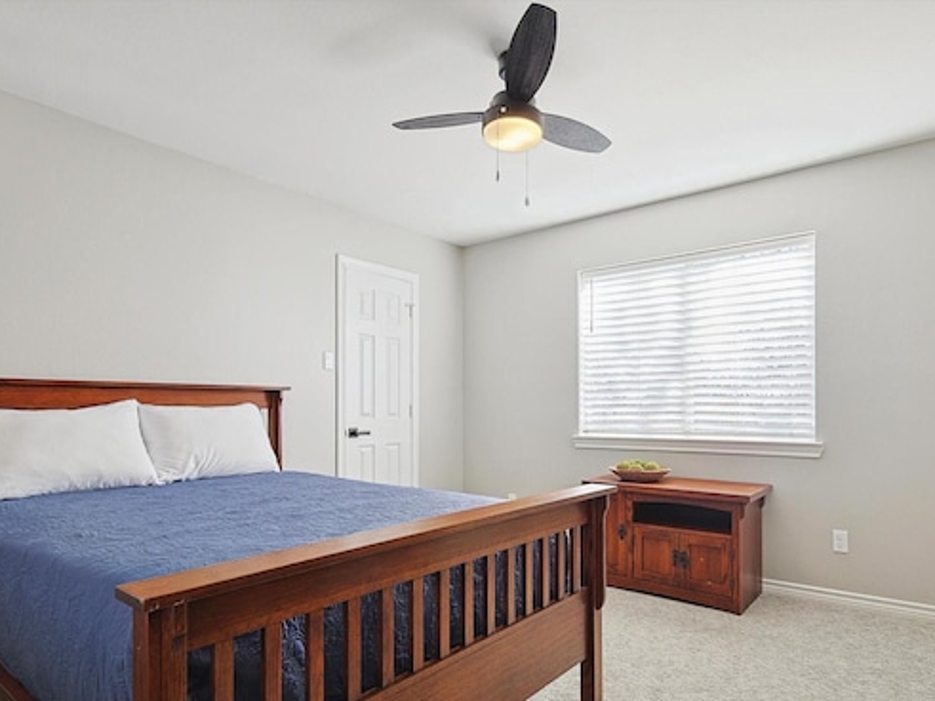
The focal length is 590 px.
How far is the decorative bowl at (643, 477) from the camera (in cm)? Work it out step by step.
Edge pixels: (611, 473), (668, 474)
True span ≈ 34.5 cm
Span in the image = √((668 - 611)² + (474 - 473)²) = 57 px
Distance from the camera = focal length × true span / span in the image = 590 × 34.5 / 57 = 357.1 cm
